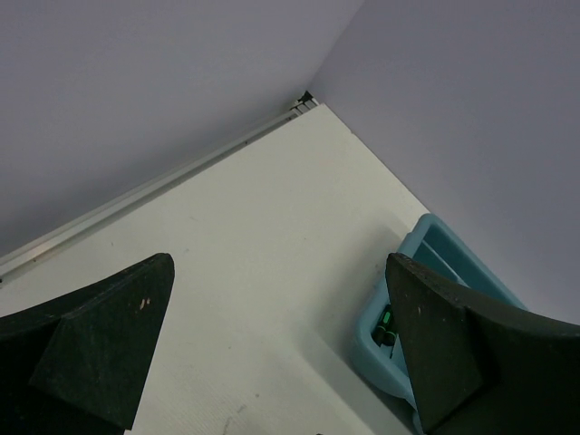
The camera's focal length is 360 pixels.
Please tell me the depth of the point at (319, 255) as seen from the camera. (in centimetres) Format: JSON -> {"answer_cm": 55.0}
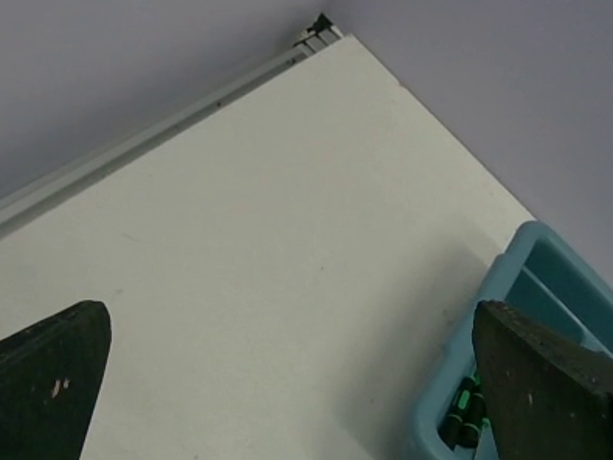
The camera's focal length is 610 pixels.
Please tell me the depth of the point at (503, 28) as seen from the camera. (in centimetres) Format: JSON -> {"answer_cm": 67.0}
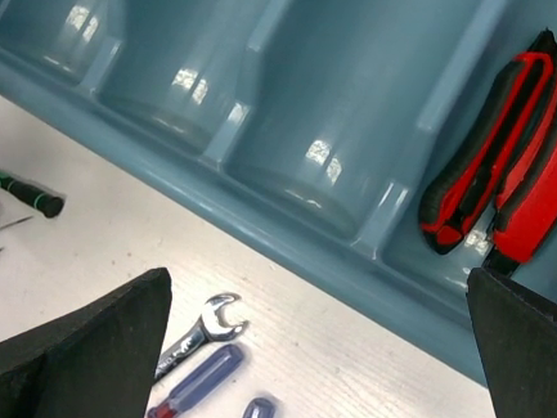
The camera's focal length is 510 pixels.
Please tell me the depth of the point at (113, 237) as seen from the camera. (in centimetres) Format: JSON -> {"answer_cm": 42.4}
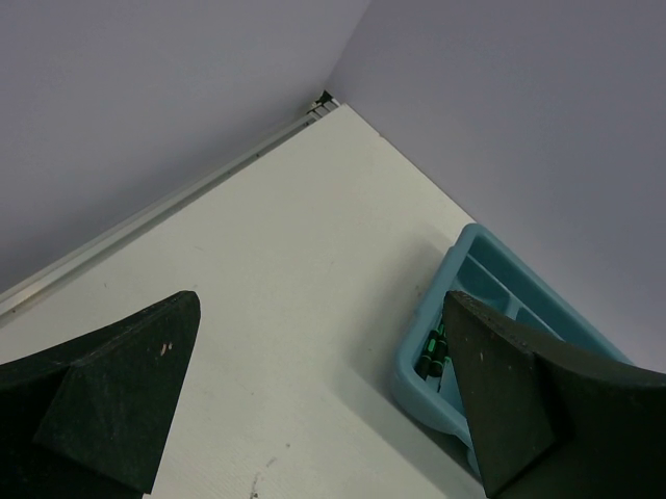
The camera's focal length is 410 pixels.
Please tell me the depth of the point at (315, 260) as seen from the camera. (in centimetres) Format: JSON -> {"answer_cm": 53.9}
